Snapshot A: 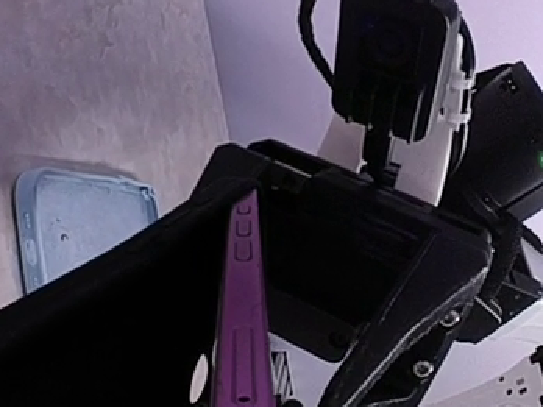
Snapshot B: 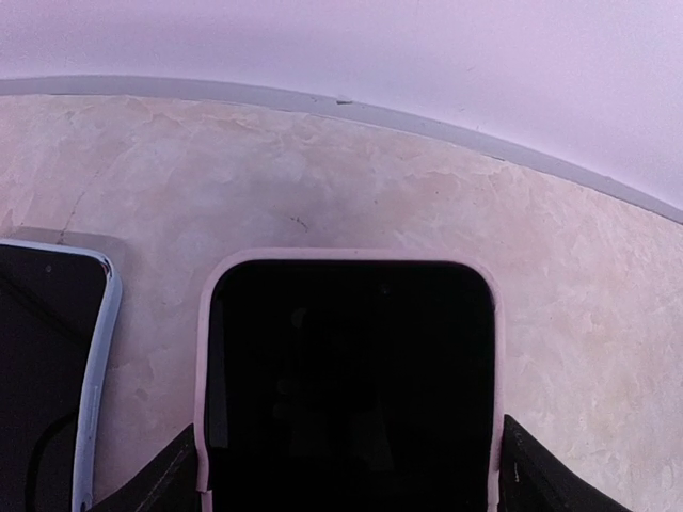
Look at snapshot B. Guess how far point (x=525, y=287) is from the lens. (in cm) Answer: It's roughly 17.1cm from the lens.
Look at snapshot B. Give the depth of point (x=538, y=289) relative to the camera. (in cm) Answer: About 17.2cm.
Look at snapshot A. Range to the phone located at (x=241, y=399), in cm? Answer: 7.5cm from the camera.
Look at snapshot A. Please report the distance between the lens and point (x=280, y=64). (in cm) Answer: I'd say 70.9cm.
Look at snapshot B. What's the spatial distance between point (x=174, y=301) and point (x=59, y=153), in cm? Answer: It's about 10.6cm.
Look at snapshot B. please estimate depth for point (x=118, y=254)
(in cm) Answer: Approximately 13.3cm.
